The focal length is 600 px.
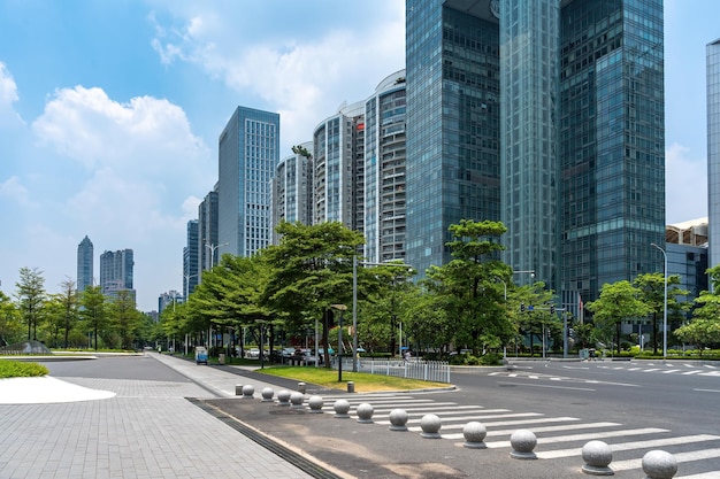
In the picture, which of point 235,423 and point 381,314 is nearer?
point 235,423

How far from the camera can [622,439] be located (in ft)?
42.9

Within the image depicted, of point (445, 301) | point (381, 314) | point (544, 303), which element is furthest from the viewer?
point (544, 303)

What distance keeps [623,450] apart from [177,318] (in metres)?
72.9

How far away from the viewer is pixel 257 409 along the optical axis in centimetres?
1762

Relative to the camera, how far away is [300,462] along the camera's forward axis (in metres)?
10.2

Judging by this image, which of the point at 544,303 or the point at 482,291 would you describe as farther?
the point at 544,303

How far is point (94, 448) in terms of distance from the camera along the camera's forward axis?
11.2 metres

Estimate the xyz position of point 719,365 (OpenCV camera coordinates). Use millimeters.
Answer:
(29222, 10286, 48469)

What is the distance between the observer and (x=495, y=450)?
11461mm

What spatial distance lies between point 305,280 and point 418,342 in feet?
69.2

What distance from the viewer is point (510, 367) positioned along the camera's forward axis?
43.7 m

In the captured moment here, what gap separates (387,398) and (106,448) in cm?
1300

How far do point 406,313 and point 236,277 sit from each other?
49.5 ft

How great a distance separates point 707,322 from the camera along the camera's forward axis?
53.1m

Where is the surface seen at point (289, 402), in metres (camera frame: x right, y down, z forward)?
(-2.24, 5.18, 18.89)

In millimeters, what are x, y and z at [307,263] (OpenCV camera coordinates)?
(-3248, 1499, 37000)

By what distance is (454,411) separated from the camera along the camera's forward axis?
18.1 metres

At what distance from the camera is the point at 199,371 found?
39.1 metres

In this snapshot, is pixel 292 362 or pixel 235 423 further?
pixel 292 362

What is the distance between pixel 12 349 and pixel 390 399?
50.0m

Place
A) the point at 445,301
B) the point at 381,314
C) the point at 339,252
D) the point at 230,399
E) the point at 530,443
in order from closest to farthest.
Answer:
the point at 530,443 < the point at 230,399 < the point at 339,252 < the point at 445,301 < the point at 381,314

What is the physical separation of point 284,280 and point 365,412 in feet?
72.4
